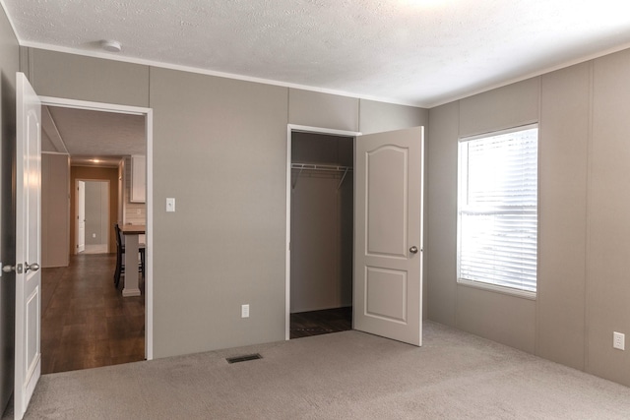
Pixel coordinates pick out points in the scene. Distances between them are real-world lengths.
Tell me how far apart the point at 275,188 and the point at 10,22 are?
2301 mm

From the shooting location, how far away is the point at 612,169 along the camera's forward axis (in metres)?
3.17

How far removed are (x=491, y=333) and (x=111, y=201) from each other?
11371 mm

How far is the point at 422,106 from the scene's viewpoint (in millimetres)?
4930

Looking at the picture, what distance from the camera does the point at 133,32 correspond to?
293 centimetres

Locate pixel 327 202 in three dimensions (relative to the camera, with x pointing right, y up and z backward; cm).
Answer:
(16, 10, -536)

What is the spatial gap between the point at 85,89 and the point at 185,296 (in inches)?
73.4

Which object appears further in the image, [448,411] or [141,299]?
[141,299]

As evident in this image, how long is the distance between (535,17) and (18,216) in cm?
336

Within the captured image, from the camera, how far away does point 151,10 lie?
2588 mm

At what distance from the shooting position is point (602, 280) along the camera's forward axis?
322cm

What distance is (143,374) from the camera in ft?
10.5

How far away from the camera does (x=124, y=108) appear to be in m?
3.41

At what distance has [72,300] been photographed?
19.1 feet

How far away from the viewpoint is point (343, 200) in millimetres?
5488

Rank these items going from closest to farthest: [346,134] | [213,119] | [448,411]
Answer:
[448,411], [213,119], [346,134]

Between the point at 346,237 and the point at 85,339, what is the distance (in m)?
3.14

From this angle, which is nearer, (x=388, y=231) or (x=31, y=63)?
(x=31, y=63)

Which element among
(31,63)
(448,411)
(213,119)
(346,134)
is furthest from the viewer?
(346,134)

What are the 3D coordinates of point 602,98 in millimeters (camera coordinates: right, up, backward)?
(2222, 858, -3227)

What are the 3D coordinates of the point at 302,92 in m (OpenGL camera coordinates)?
(-0.12, 1.17, -4.18)

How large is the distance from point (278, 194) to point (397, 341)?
1.83 m

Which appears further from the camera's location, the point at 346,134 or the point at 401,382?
the point at 346,134
